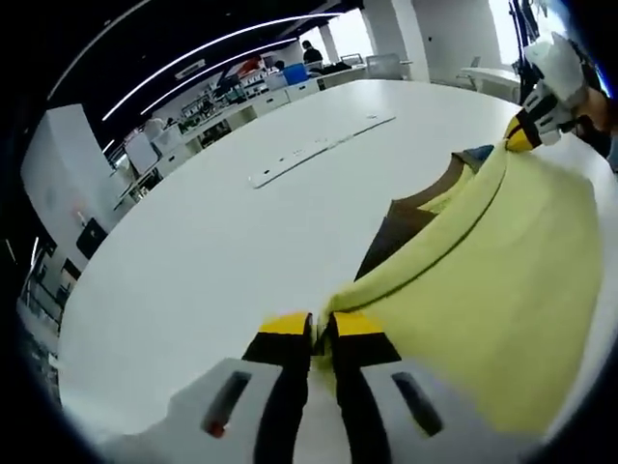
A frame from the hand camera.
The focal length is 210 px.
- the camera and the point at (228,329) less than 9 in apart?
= Yes
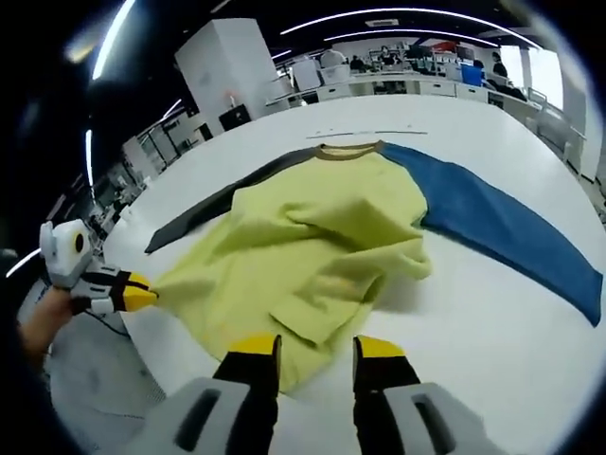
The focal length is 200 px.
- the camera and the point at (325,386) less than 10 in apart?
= Yes
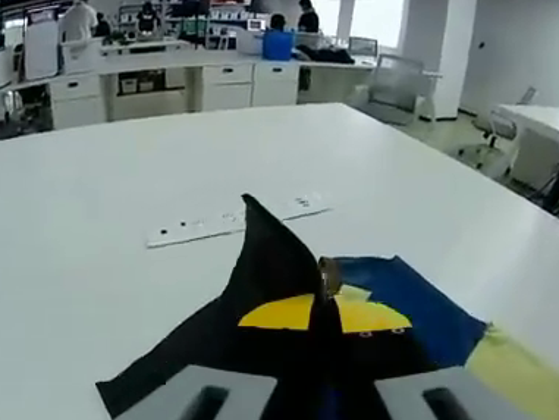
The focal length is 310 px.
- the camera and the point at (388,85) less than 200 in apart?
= Yes
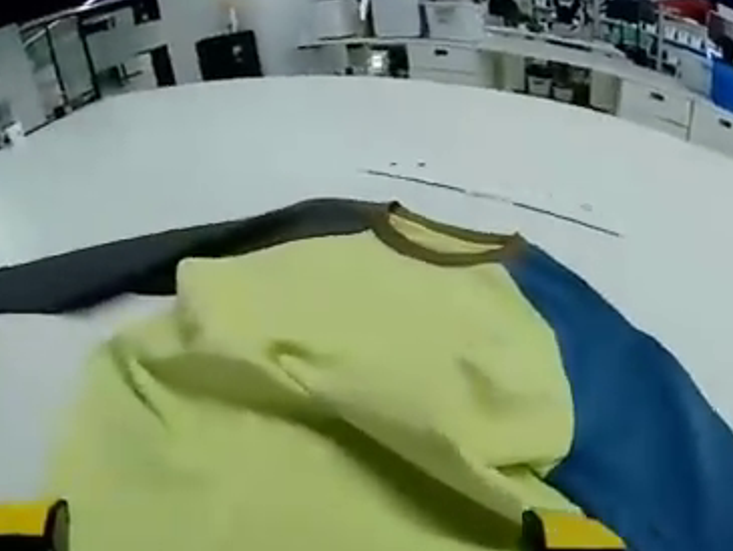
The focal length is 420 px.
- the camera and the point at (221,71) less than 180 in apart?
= Yes
